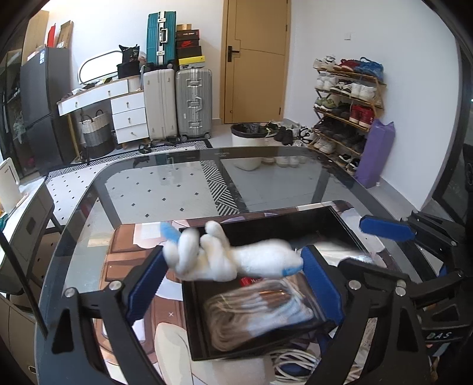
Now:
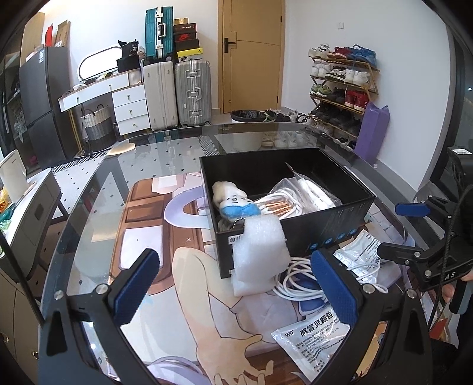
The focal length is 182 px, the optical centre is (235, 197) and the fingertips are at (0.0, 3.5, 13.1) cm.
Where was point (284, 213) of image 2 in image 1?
[281, 304]
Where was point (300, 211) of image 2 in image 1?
[298, 303]
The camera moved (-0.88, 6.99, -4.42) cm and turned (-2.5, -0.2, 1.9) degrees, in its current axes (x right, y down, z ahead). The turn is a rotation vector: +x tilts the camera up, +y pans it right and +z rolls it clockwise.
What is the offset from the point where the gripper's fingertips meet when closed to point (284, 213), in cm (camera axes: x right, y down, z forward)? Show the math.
In image 1: (281, 304)
Lens distortion: too large to triangulate
Estimated depth ≈ 17.6 cm
Right of the camera ≈ 4.9 cm
Down from the camera ≈ 1.6 cm
Offset = (right, down, depth) - fingertips = (4.9, 1.6, 17.6) - (0.0, 3.5, 13.1) = (4.9, -1.9, 4.5) cm
Between the fingers? no
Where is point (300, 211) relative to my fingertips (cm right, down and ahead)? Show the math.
In image 1: (298, 303)
Lens distortion: too large to triangulate
Estimated depth ≈ 17.0 cm
Right of the camera ≈ 6.3 cm
Down from the camera ≈ 1.4 cm
Offset = (right, down, depth) - fingertips = (6.3, 1.4, 17.0) - (0.0, 3.5, 13.1) = (6.3, -2.1, 3.9) cm
Between the fingers? no
